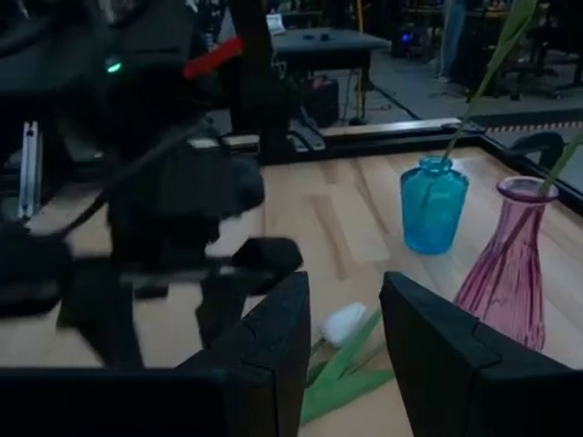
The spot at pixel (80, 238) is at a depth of 0.51 meters.
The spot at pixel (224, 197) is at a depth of 0.22 meters.
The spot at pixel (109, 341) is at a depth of 0.21 meters.
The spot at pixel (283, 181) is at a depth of 0.61 meters.
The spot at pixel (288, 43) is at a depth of 1.04 meters.
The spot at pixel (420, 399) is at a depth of 0.08 meters.
